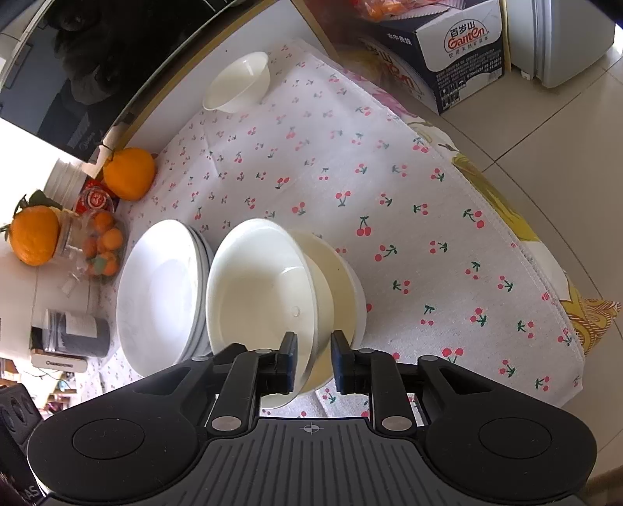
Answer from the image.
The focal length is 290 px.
the spot at x=123, y=336 vs the spot at x=491, y=49, which is further away Answer: It would be the spot at x=491, y=49.
the spot at x=366, y=40 vs the spot at x=187, y=312, which is further away Answer: It would be the spot at x=366, y=40.
the spot at x=194, y=195 vs the spot at x=235, y=213, which is further away Answer: It would be the spot at x=194, y=195.
How far is the spot at x=244, y=281 from the spot at x=194, y=195 (millimeters)? Answer: Best guess: 233 mm.
Compute the depth of the spot at x=244, y=281 in camera coordinates. [millimeters] Answer: 188 mm.
Judging from the image, how far is the spot at x=235, y=213 from the spot at x=491, y=49 (millimeters)? Answer: roughly 639 mm
Any idea how far the spot at x=123, y=336 is from the spot at x=187, y=312 (millimeters)? Answer: Approximately 106 mm.
